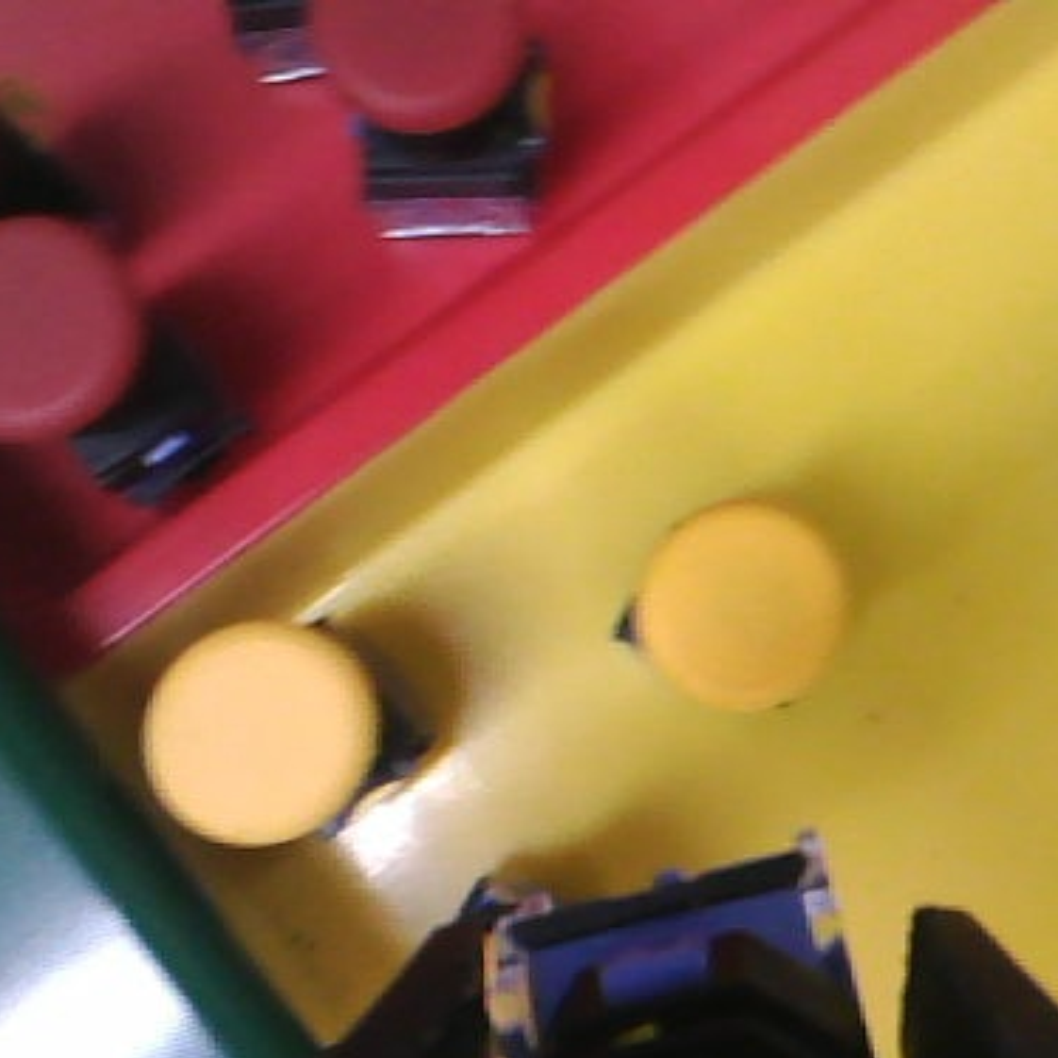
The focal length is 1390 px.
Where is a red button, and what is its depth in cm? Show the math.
Location: (29, 318)
Opposite edges: (31, 219), (31, 439)
Size in the image = 439 − 219 = 220 px
Actual size ≈ 3.8 cm
Distance = focal length × actual size ÷ size in the image = 1390 × 3.8 ÷ 220 = 24.0 cm
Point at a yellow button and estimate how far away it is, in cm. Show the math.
Location: (261, 719)
Opposite edges: (142, 734), (377, 734)
Size in the image = 377 − 142 = 235 px
Actual size ≈ 3.9 cm
Distance = focal length × actual size ÷ size in the image = 1390 × 3.9 ÷ 235 = 23.1 cm
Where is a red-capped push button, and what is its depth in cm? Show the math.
Location: (425, 69)
Opposite edges: (329, 67), (521, 67)
Size in the image = 521 − 329 = 192 px
Actual size ≈ 3.4 cm
Distance = focal length × actual size ÷ size in the image = 1390 × 3.4 ÷ 192 = 24.6 cm
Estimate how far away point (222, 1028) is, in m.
0.247
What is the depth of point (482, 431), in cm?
31.0
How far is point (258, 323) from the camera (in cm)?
31.8
